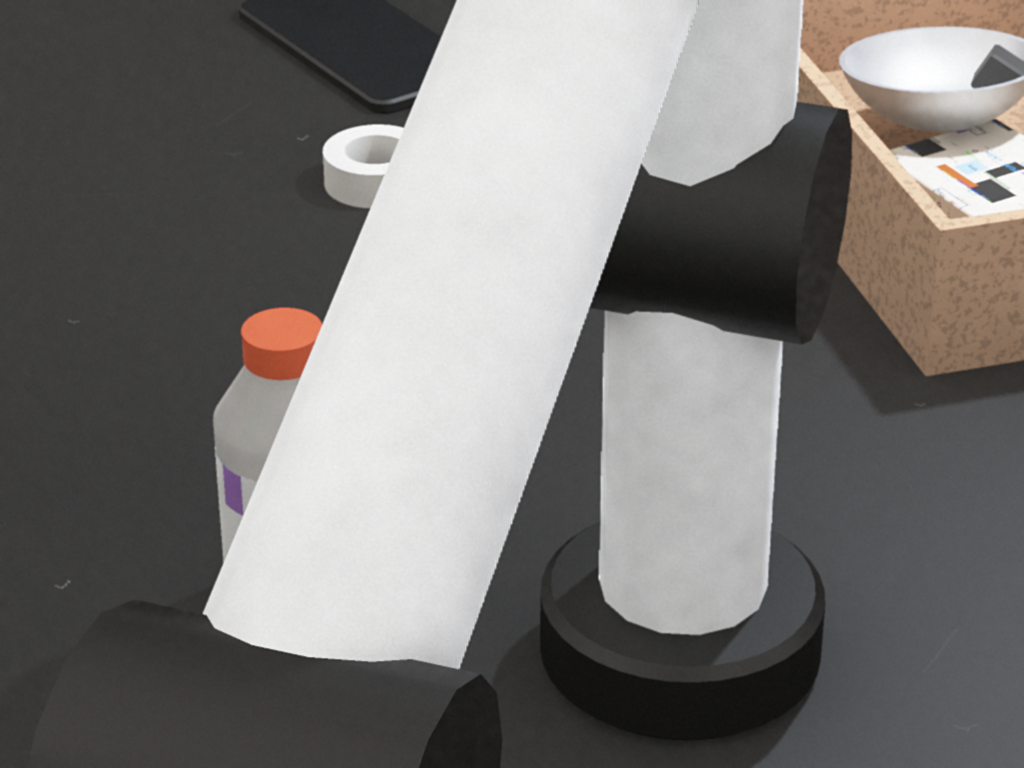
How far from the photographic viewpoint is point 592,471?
1.124m

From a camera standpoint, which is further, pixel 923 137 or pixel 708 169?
pixel 923 137

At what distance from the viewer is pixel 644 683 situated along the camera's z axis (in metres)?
0.962

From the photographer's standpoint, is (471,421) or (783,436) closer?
(471,421)

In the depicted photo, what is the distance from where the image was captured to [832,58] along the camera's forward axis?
1.433m

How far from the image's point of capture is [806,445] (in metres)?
1.140

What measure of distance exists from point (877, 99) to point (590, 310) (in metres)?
0.192

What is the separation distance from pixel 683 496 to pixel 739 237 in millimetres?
115

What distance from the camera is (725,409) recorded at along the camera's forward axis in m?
0.923

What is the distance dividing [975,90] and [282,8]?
0.418 meters

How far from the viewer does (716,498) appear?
94.3cm

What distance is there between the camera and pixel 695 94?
0.854 metres

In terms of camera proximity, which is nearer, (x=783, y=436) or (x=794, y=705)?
(x=794, y=705)

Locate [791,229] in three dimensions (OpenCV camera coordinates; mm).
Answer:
(91, -50, 862)

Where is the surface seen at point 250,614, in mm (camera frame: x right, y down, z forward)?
(-61, 54, 620)

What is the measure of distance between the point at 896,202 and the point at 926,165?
109mm

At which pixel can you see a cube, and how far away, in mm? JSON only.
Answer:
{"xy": [997, 68], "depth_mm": 1310}

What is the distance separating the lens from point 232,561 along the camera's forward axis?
2.098 ft
